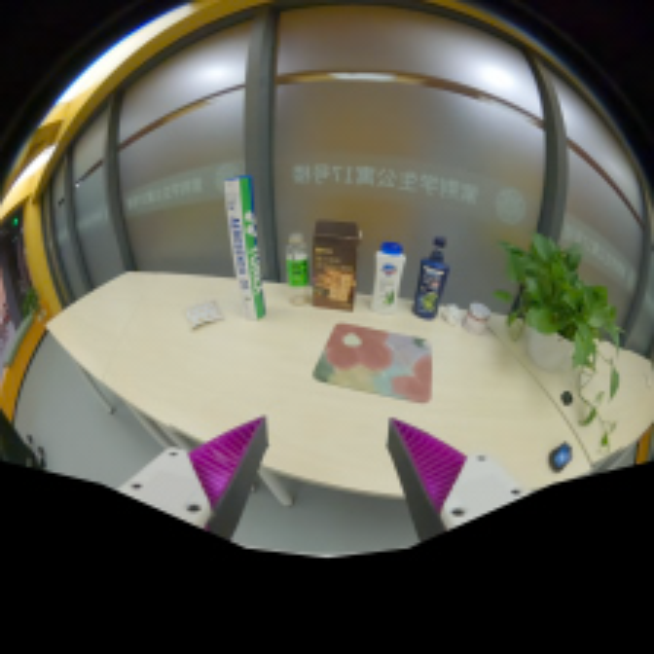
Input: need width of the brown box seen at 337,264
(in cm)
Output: 10.9 cm
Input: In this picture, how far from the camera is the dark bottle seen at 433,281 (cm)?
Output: 63.4 cm
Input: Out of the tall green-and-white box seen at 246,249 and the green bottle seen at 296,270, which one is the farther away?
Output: The green bottle
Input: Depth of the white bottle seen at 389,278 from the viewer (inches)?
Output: 26.1 in
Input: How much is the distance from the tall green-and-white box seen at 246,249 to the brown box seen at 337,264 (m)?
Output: 0.234 m
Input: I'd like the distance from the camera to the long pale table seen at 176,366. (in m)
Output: 0.552 m
